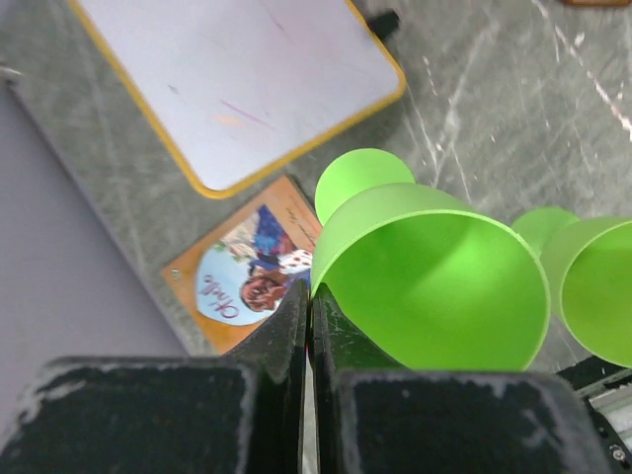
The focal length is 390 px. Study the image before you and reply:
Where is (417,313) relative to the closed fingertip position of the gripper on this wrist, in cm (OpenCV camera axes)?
(4.7, 1.6, 3.2)

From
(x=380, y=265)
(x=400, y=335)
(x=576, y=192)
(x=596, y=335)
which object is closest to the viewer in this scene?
(x=400, y=335)

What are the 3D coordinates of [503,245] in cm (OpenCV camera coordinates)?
(7.1, 0.2, 14.5)

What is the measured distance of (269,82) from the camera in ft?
1.041

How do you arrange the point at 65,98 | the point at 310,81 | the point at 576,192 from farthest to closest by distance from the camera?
the point at 65,98, the point at 576,192, the point at 310,81

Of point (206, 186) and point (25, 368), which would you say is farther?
point (25, 368)

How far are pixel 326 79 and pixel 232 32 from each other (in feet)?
0.285

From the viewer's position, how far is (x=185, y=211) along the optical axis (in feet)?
1.487

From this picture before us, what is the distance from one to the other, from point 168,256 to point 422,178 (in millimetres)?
307

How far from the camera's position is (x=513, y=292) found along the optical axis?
14.6 centimetres

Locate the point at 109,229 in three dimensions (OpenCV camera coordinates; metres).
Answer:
(-0.268, -0.013, 0.500)

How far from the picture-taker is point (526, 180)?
1.176ft

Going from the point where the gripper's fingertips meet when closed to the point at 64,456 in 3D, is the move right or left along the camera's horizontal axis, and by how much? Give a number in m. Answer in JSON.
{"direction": "left", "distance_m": 0.021}

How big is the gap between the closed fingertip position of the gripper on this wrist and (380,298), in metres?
0.053

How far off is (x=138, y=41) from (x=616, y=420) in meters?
0.542

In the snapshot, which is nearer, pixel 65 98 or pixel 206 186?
pixel 206 186

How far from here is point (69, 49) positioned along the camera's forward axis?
46.2 cm

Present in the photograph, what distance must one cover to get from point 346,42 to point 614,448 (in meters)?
0.454

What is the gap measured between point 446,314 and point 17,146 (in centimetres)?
55.3

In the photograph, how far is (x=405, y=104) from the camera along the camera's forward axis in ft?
1.234

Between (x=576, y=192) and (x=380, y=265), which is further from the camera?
(x=576, y=192)

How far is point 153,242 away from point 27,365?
0.178 meters

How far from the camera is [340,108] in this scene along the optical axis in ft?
1.070

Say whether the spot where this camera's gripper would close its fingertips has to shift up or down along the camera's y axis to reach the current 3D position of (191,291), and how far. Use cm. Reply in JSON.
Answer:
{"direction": "down", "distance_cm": 4.3}

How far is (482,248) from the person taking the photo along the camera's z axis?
0.528 feet

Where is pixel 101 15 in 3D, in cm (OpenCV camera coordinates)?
(-16.6, -17.5, 29.8)

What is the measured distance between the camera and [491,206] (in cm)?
37.0
